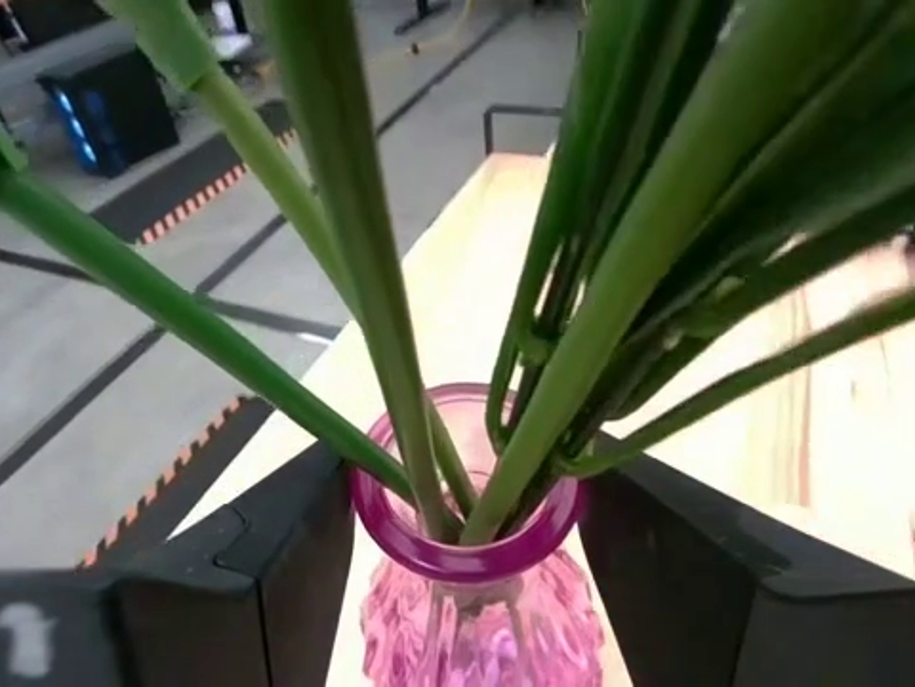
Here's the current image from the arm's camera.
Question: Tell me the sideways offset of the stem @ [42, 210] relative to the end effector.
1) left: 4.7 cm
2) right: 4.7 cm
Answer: 1) left: 4.7 cm

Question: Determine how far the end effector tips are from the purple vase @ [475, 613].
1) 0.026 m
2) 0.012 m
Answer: 1) 0.026 m

